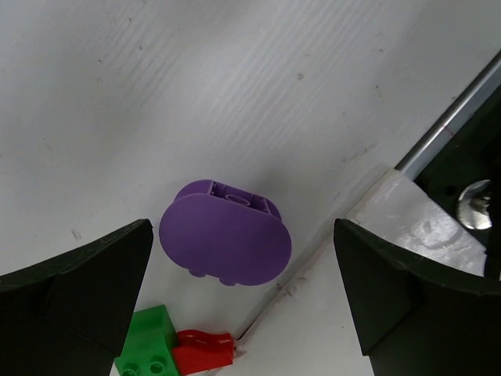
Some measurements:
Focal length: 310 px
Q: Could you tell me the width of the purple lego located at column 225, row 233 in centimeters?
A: 6.2 centimeters.
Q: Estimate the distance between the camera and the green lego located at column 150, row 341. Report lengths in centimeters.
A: 17.0 centimeters.
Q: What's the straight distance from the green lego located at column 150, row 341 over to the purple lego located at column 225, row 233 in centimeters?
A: 8.2 centimeters.
